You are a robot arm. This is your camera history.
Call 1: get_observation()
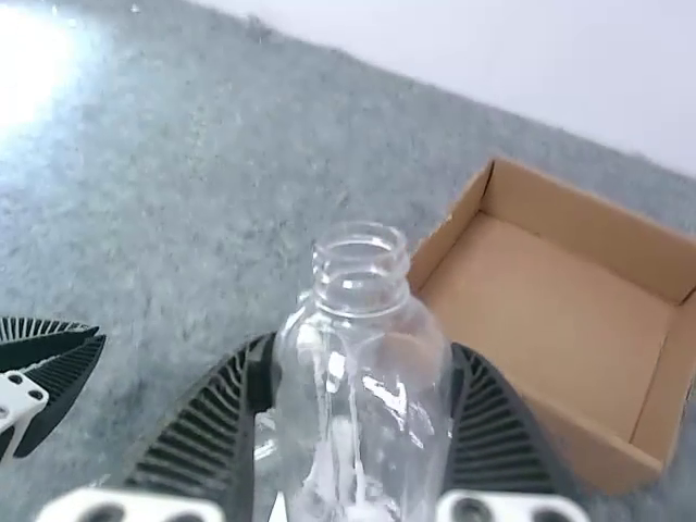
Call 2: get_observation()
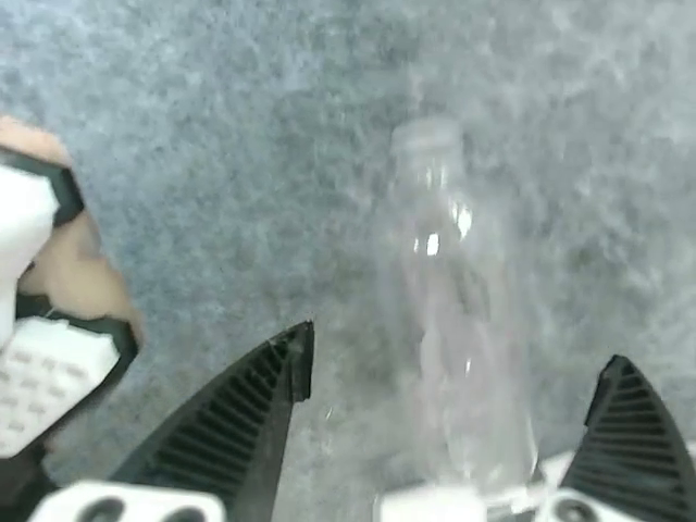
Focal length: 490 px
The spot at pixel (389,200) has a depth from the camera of 6.5 in.
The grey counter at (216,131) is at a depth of 6.2 in.
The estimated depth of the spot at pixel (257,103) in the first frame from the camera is 18.3 in.
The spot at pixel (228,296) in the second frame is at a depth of 6.8 in.
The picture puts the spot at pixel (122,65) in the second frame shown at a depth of 6.0 in.
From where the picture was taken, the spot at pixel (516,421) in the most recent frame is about 7.5 in away.
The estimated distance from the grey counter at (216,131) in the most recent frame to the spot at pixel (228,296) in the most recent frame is 2.2 in.
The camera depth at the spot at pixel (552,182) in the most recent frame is 6.5 in.
